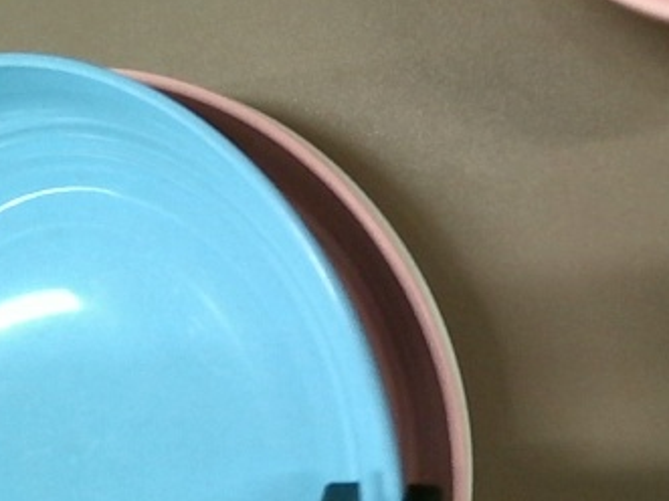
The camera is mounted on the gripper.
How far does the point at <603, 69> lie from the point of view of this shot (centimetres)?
It's roughly 19.5 centimetres from the lens.
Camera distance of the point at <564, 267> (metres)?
About 0.202 metres from the camera.
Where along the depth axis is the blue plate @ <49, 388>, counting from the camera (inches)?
It's 7.2 inches away.
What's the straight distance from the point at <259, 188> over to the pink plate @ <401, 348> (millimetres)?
Around 56 millimetres, point to point.
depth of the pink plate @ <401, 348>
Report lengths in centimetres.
The depth is 18.1 centimetres.
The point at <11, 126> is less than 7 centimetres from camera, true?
no
